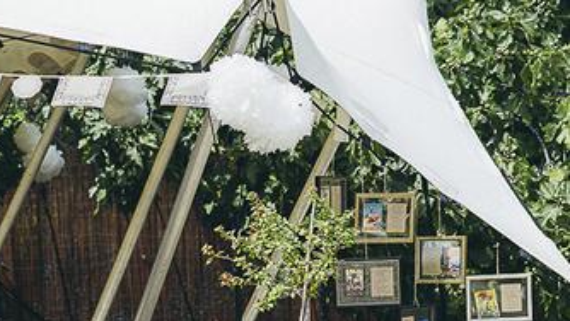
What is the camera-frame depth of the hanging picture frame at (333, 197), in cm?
833.6
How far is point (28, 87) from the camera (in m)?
8.516
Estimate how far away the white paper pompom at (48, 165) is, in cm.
1316.4
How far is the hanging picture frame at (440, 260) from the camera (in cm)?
858.6
